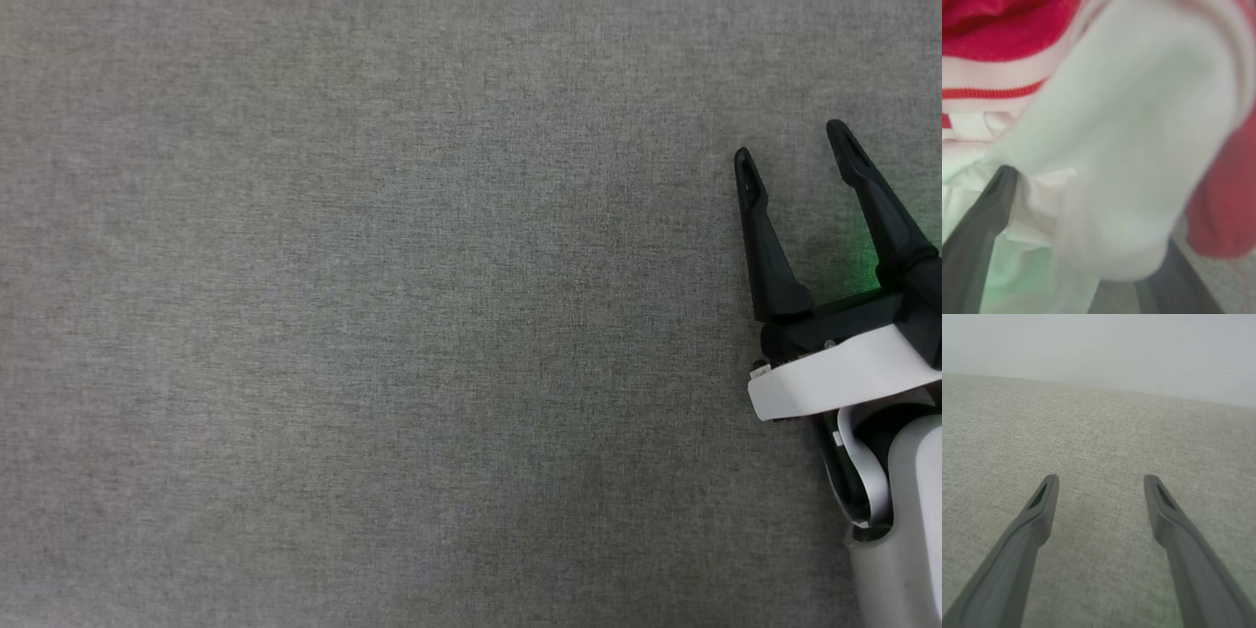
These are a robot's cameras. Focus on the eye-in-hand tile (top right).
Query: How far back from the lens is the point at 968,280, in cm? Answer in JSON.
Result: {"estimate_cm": 5.4}
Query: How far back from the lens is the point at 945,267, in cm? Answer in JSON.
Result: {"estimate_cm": 5.0}
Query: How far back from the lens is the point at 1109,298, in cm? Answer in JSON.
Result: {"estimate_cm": 11.0}
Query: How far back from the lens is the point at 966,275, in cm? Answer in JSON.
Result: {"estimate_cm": 5.4}
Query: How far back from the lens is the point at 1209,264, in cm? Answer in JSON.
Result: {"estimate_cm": 11.5}
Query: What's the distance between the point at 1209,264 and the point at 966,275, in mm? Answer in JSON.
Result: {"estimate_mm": 112}
